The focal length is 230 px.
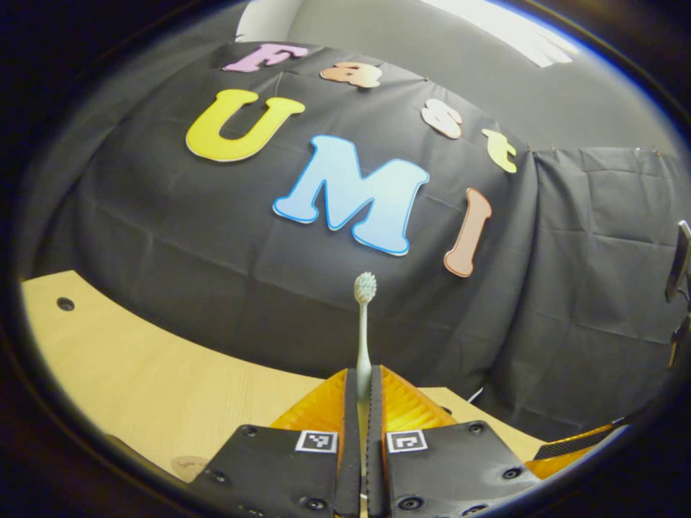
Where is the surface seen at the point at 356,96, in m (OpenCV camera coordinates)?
(0.028, -0.740, 0.698)

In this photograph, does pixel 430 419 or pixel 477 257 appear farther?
pixel 477 257

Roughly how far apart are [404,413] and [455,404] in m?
0.695

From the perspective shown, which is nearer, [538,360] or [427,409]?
[427,409]

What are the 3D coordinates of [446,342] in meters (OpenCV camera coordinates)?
(0.355, 0.339, 0.710)

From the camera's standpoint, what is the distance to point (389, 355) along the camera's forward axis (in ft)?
2.165

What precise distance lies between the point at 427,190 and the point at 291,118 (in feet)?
1.818

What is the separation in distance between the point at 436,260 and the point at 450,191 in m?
0.309

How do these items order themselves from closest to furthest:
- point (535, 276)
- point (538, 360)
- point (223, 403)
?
point (223, 403), point (538, 360), point (535, 276)

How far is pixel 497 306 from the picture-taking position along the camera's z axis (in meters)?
0.773

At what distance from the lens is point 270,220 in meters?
0.604

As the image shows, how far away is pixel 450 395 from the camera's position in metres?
0.584

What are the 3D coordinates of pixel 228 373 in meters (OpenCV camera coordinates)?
(-0.257, 0.274, 0.389)

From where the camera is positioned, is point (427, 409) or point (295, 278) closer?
point (427, 409)

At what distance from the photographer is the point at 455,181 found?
758 millimetres

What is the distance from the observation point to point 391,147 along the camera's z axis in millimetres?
712

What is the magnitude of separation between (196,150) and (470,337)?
1.222 meters

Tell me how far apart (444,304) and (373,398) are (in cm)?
71.3

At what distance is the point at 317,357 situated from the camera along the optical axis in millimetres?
612

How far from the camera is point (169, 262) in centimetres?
51.0

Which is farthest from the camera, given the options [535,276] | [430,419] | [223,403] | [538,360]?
[535,276]

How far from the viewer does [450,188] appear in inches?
29.57

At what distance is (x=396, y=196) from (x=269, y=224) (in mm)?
405
